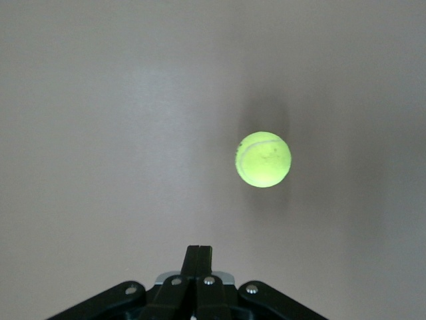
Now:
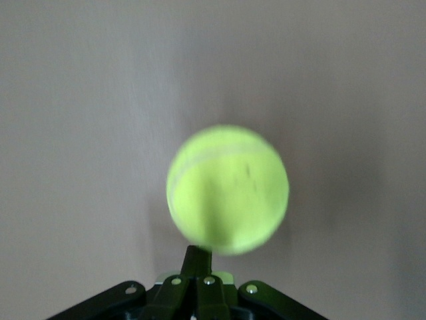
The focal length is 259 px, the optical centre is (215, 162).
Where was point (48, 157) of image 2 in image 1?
[178, 152]
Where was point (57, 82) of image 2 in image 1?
[184, 117]
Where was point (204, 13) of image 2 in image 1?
[256, 86]
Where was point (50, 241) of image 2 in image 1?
[176, 194]
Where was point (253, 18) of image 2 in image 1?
[279, 88]
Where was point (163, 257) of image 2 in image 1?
[232, 202]
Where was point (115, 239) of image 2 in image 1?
[209, 193]
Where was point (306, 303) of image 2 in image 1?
[301, 226]
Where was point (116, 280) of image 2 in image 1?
[208, 214]
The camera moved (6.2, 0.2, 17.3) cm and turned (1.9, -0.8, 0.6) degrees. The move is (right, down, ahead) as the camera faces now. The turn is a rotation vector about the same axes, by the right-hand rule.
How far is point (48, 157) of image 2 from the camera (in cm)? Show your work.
In image 1: (178, 152)
Lens distortion: small
Without the rotation = (178, 152) rotated by (-1.9, 0.8, -0.6) degrees = (182, 161)
Parallax in x = 182 - 48 = 134 px
Pixels from centre = 182 - 215 = -33 px
Depth = (focal length * move right - pixels from centre * move ahead) / parallax = (259 * 6.2 - (-33) * 17.3) / 134 = (1605.8 - (-570.9)) / 134 = 2176.7 / 134 = 16.2 cm
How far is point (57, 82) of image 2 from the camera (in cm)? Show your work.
In image 1: (184, 117)
Lens distortion: small
Without the rotation = (184, 117) rotated by (-1.9, 0.8, -0.6) degrees = (187, 126)
Parallax in x = 187 - 57 = 130 px
Pixels from centre = 187 - 215 = -28 px
Depth = (focal length * move right - pixels from centre * move ahead) / parallax = (259 * 6.2 - (-28) * 17.3) / 130 = (1605.8 - (-484.4)) / 130 = 2090.2 / 130 = 16.1 cm
